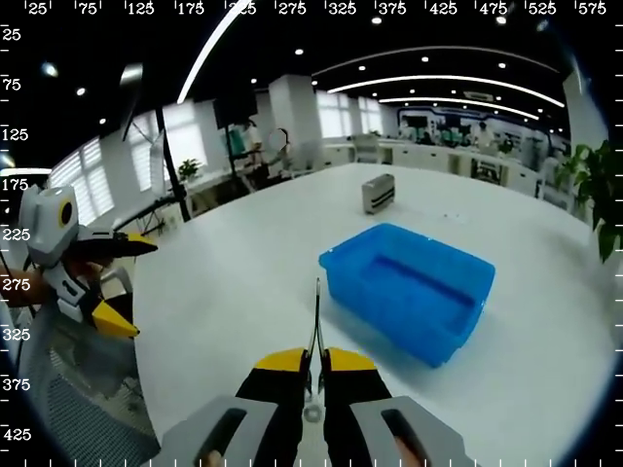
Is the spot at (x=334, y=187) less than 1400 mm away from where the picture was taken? Yes
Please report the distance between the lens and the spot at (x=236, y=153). ~1607 mm
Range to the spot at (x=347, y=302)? ~215 mm
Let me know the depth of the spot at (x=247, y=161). ~2094 mm
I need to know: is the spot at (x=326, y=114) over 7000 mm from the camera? No
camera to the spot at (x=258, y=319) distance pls ~223 mm
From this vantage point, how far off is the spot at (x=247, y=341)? ~197 mm
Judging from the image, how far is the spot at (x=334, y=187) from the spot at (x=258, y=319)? ~547 mm
